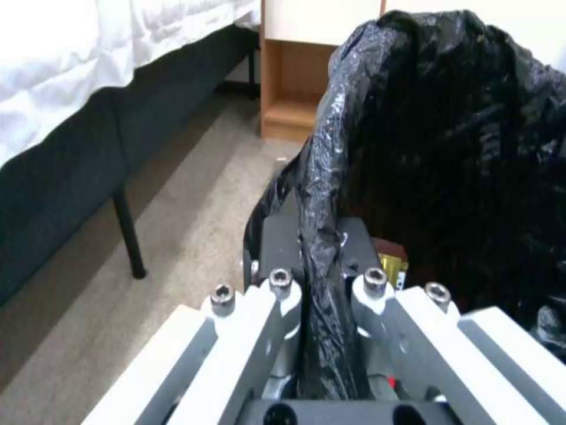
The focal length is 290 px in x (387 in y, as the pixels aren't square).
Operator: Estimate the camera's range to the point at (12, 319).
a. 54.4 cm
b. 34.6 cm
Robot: a
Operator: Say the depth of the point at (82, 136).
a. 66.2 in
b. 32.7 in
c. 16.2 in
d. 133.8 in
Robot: c
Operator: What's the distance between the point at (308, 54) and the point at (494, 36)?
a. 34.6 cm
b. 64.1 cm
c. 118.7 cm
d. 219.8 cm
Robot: c
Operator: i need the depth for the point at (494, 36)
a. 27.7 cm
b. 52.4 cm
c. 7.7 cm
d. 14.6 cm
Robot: d
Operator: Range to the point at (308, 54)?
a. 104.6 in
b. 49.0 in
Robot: b
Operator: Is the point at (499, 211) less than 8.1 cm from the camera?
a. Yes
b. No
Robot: b
